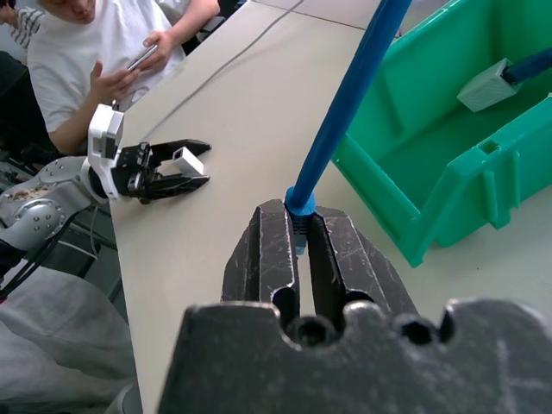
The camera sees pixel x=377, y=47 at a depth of 69 millimetres.
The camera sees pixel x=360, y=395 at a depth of 46 millimetres.
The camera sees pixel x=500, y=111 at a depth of 236 millimetres.
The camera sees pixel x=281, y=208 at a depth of 95 millimetres.
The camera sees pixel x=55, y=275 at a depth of 847 millimetres.
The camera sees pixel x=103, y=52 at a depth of 1073 millimetres.
